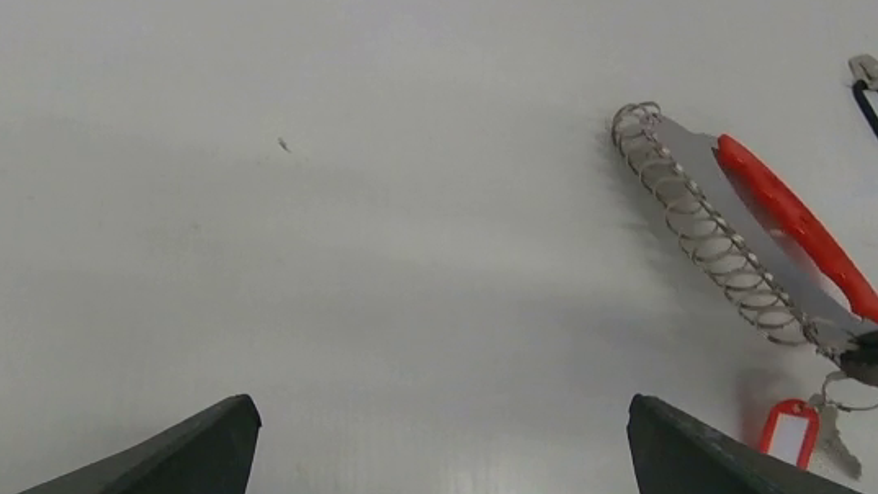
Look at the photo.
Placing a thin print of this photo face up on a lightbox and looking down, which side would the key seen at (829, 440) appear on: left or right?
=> right
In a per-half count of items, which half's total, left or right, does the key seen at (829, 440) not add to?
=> left
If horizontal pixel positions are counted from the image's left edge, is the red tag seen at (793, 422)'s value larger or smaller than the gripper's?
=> larger
